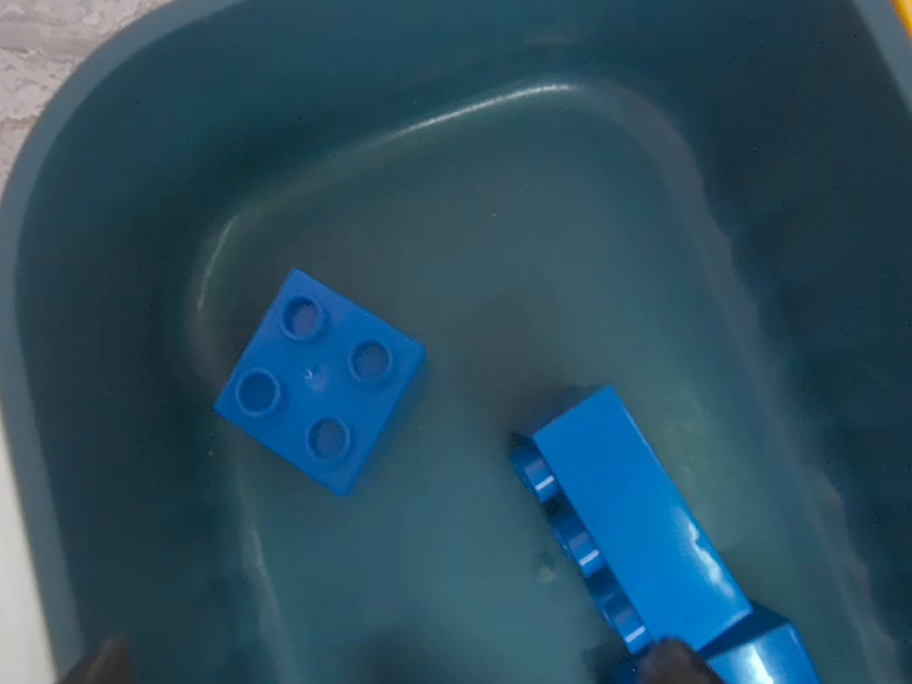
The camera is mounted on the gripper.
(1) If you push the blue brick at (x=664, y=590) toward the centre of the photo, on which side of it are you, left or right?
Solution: right
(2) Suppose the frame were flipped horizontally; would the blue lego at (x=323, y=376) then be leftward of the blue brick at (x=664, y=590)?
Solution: no
